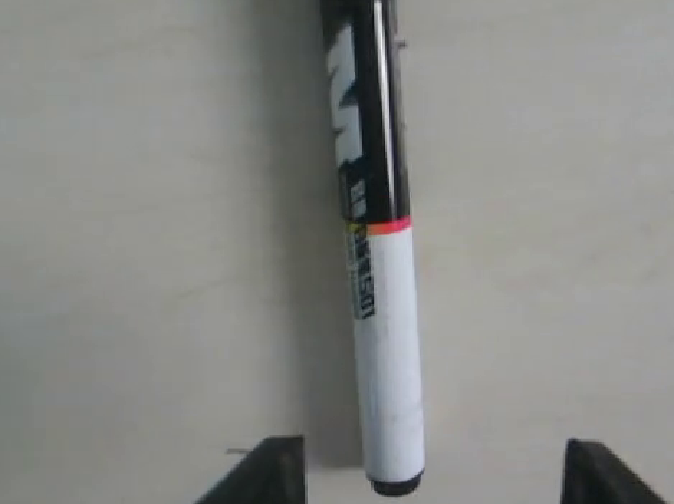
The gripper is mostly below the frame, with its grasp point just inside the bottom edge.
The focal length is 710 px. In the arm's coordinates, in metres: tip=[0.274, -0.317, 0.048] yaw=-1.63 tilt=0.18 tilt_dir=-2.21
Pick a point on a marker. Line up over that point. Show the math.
Marker: pixel (388, 364)
Going straight down, the gripper lands at: (413, 360)
Error right in the image ~ -0.006 m
Error up in the image ~ 0.000 m
Image right, in the arm's axes = (cos(yaw), sin(yaw)) = (cos(-1.63), sin(-1.63)) = (-0.059, -0.998)
Image up, in the arm's axes = (-sin(yaw), cos(yaw)) = (0.998, -0.059)
Move = error right * image right + error up * image up = -0.006 * (-0.059, -0.998) + 0.000 * (0.998, -0.059) = (0.000, 0.006) m
New position = tip + move = (0.274, -0.317) + (0.000, 0.006) = (0.274, -0.311) m
Length of the move = sqrt(0.000**2 + 0.006**2) = 0.006 m
Already lined up (within 0.02 m)? 0.006 < 0.02, so yes
